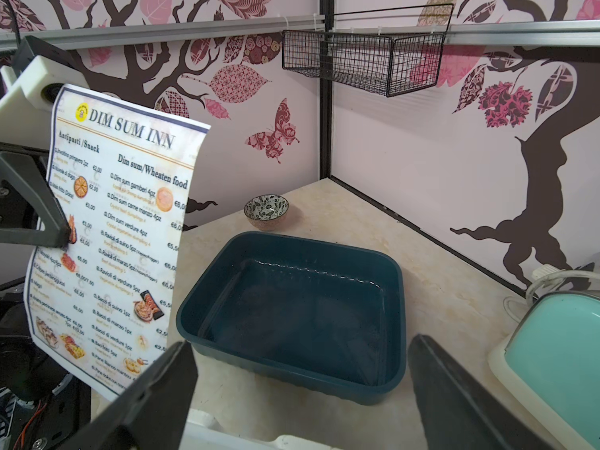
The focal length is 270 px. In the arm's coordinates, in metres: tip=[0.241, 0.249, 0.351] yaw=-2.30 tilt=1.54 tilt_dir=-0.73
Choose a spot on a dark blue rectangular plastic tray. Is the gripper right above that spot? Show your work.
Dark blue rectangular plastic tray: pixel (281, 365)
Where the gripper would land: below the picture
Offset right in the picture ≈ -0.034 m
Offset up in the picture ≈ 0.159 m
Picture right, in the arm's axes = (cos(yaw), sin(yaw)) = (cos(-2.30), sin(-2.30)) = (-0.666, -0.746)
Picture up, in the arm's axes = (-sin(yaw), cos(yaw)) = (0.746, -0.666)
Move = offset right · picture right + offset up · picture up = -0.034 · (-0.666, -0.746) + 0.159 · (0.746, -0.666) = (0.141, -0.081) m
Target = tip + move = (0.241, 0.249) + (0.141, -0.081) = (0.382, 0.168) m
Length of the move = √(0.141² + (-0.081)²) = 0.163 m
Lined up (within 0.02 m)? 0.163 ≥ 0.02, so no
